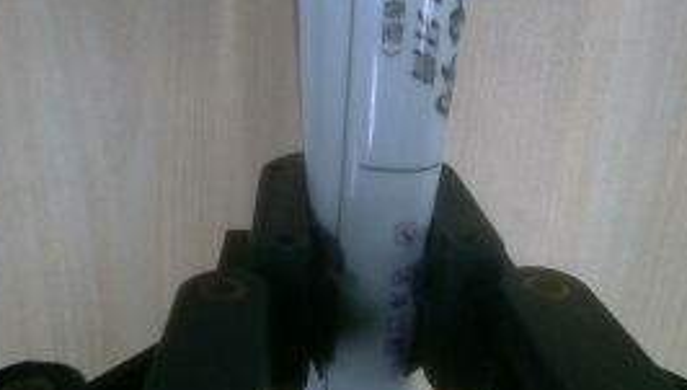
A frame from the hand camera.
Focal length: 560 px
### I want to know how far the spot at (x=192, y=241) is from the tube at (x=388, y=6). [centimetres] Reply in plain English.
distance from the spot at (x=192, y=241) to the tube at (x=388, y=6) is roughly 12.1 centimetres

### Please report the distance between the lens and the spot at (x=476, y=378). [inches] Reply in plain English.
Looking through the camera, the spot at (x=476, y=378) is about 3.0 inches away.

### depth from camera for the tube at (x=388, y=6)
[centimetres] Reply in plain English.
The range from the camera to the tube at (x=388, y=6) is 5.8 centimetres.

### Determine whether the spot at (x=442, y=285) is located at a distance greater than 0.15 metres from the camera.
No.

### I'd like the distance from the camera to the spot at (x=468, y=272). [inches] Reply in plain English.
The spot at (x=468, y=272) sits 2.8 inches from the camera.

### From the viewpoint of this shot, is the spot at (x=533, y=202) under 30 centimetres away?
Yes.

